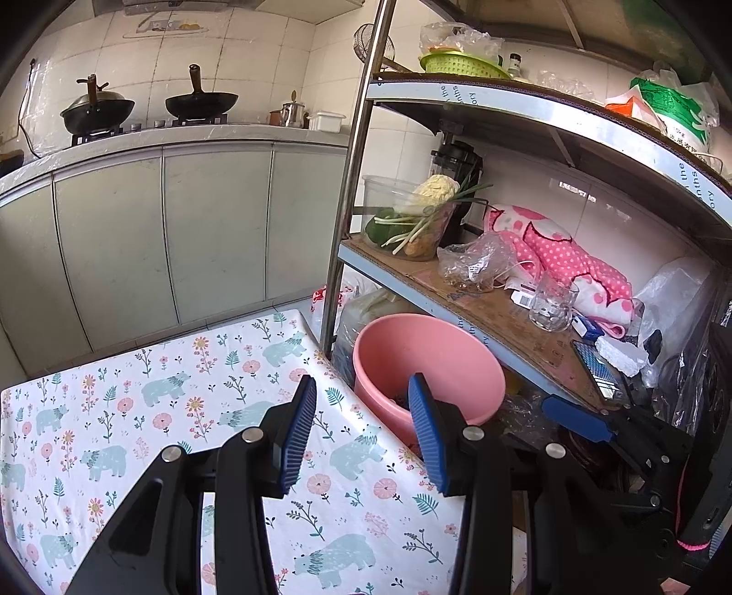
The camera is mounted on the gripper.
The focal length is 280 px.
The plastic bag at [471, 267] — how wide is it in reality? ~9.9 cm
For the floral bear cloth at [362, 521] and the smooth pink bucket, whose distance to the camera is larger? the smooth pink bucket
